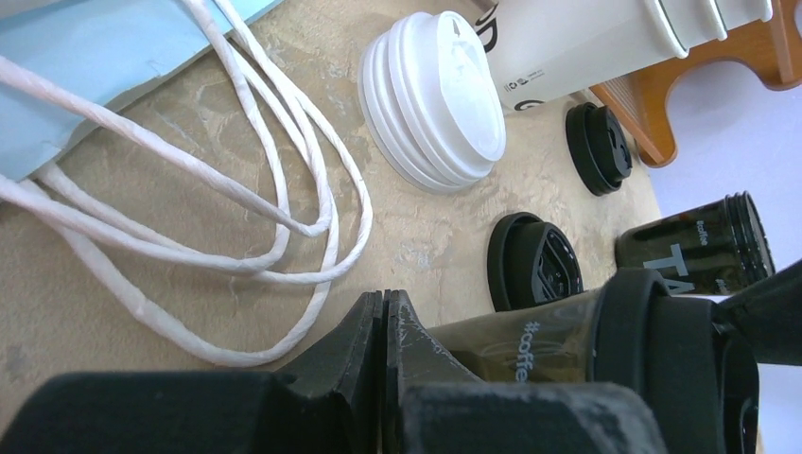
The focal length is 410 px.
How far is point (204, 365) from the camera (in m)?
0.12
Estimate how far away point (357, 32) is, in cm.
20.0
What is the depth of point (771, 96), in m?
0.49
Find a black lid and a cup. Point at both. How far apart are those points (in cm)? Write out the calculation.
Black lid: at (594, 132), depth ~ 35.9 cm
Cup: at (706, 245), depth ~ 32.5 cm
Gap in the image plane ~ 12.4 cm
Depth gap = 35.9 - 32.5 = 3.4 cm
Distance = sqrt(gap in the image plane**2 + depth gap**2) = sqrt(12.4**2 + 3.4**2) = 12.9 cm
